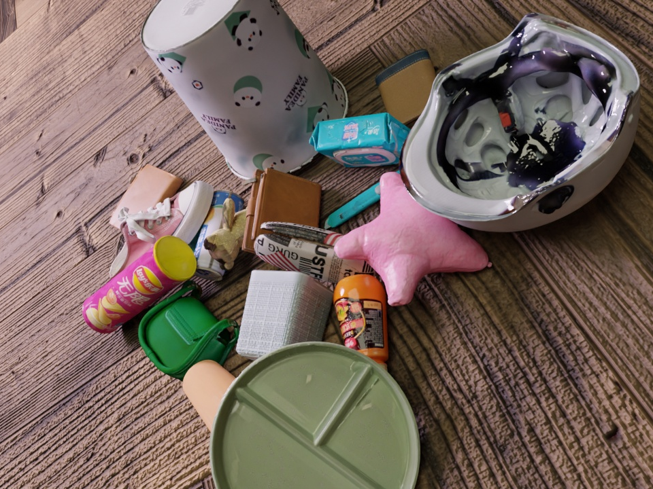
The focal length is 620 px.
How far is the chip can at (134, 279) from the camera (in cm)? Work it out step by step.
Edges: (90, 327), (189, 245)
Real size parallel to the image plane: about 19.5 cm
Size in the image = sqrt((189 - 90)^2 + (327 - 245)^2) = 129 px
Distance from the camera = focal length * real size / size in the image = 620 * 19.5 / 129 = 93.7 cm
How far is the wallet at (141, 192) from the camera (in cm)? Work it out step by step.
Edges: (158, 168), (118, 228)
Real size parallel to the image plane: about 12.9 cm
Size in the image = sqrt((158 - 118)^2 + (228 - 168)^2) = 72 px
Distance from the camera = focal length * real size / size in the image = 620 * 12.9 / 72 = 111.1 cm
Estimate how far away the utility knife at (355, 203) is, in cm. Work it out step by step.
Edges: (324, 227), (380, 190)
Real size parallel to the image plane: about 9.4 cm
Size in the image = sqrt((380 - 324)^2 + (227 - 190)^2) = 67 px
Distance from the camera = focal length * real size / size in the image = 620 * 9.4 / 67 = 87.0 cm
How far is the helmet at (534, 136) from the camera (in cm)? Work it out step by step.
Edges: (410, 130), (636, 130)
Real size parallel to the image plane: about 25.9 cm
Size in the image = 636 - 410 = 226 px
Distance from the camera = focal length * real size / size in the image = 620 * 25.9 / 226 = 71.1 cm
